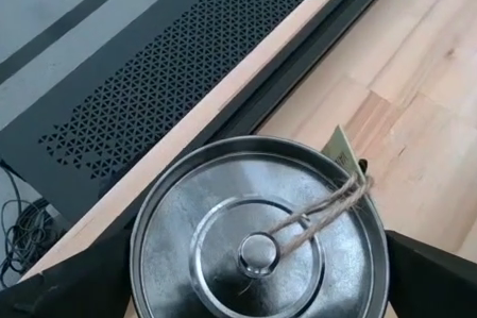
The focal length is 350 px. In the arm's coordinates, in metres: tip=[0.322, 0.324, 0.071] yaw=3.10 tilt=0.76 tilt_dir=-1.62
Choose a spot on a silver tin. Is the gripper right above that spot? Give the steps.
Silver tin: at (252, 313)
Spot straight below the gripper: (259, 249)
Error right in the image ≈ -0.003 m
Error up in the image ≈ -0.020 m
Image right, in the arm's axes = (cos(yaw), sin(yaw)) = (cos(3.10), sin(3.10)) = (-0.999, 0.042)
Image up, in the arm's axes = (-sin(yaw), cos(yaw)) = (-0.042, -0.999)
Move = error right · image right + error up · image up = -0.003 · (-0.999, 0.042) + (-0.020) · (-0.042, -0.999) = (0.004, 0.020) m
Goal = tip + move = (0.322, 0.324) + (0.004, 0.020) = (0.326, 0.344) m
Length of the move = √(0.004² + 0.020²) = 0.02040 m
Lined up (within 0.02 m)? 0.02040 ≥ 0.02, so no
